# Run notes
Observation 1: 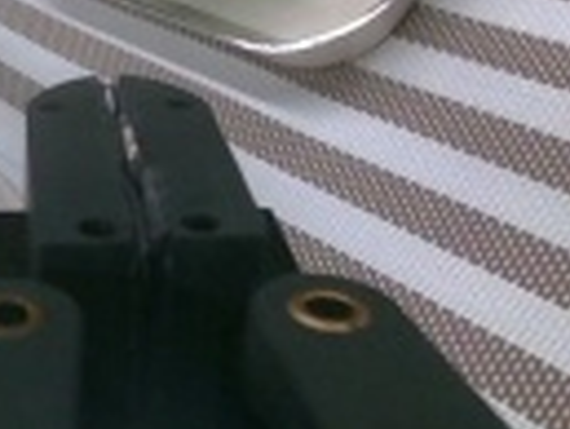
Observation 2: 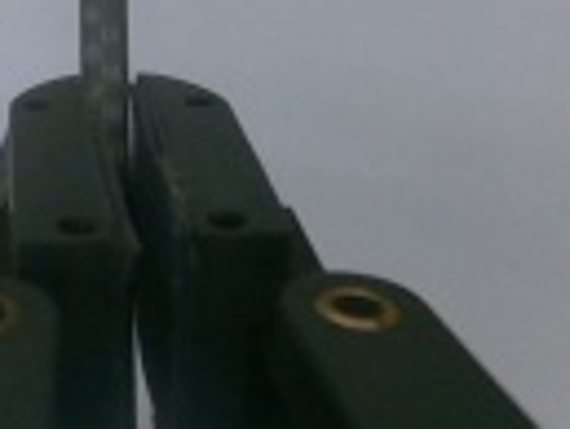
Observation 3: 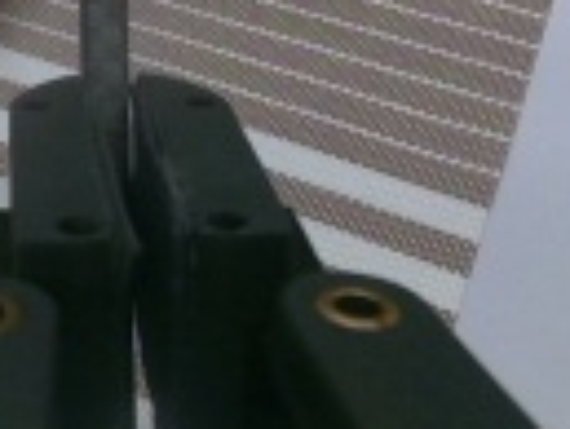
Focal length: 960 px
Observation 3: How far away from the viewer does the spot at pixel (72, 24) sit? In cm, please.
31.8 centimeters.

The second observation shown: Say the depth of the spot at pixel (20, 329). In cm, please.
6.8 centimeters.

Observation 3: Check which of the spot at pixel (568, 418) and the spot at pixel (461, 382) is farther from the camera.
The spot at pixel (568, 418).

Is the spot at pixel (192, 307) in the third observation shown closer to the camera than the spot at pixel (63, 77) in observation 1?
Yes.

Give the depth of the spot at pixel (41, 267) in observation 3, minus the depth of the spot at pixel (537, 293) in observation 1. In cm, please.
-13.7 centimeters.

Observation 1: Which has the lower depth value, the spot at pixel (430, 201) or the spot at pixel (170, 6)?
The spot at pixel (430, 201).

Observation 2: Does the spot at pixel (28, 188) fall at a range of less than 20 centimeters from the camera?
Yes.

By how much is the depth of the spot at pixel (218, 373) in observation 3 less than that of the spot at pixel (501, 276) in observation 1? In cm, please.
13.7 centimeters.

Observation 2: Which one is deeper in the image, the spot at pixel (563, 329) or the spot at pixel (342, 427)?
The spot at pixel (563, 329).

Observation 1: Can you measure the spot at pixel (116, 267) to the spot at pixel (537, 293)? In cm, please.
14.7 centimeters.

